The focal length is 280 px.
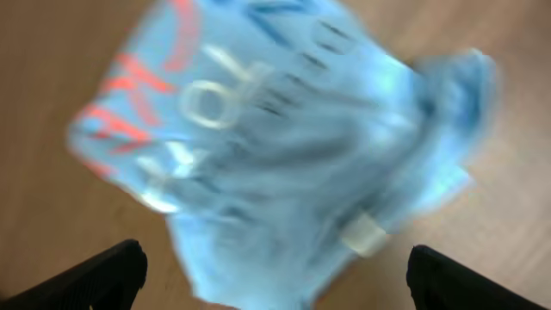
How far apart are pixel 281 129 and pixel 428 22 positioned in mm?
121

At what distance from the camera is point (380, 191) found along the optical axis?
20.3cm

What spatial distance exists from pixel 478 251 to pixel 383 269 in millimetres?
75

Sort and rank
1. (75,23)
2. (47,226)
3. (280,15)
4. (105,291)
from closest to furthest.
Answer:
(105,291), (280,15), (75,23), (47,226)

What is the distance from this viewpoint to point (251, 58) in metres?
0.20

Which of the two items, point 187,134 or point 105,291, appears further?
point 187,134

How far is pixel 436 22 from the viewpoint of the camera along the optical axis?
18.3 cm

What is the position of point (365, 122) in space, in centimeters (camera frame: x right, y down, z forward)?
(6.2, -2.3, 19.4)

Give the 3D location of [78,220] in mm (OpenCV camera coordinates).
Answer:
(-187, 62, 263)

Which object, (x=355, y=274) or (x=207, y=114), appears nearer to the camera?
(x=207, y=114)

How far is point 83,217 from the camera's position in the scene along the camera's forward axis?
0.26 m

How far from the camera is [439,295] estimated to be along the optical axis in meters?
0.08

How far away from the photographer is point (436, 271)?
0.259 feet

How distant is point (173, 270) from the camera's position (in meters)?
0.27

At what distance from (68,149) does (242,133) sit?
0.526 feet

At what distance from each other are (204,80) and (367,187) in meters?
0.14

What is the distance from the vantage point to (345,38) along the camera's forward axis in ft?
0.62

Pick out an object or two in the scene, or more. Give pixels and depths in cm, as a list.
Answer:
- T-shirt (284,147): 20.7 cm
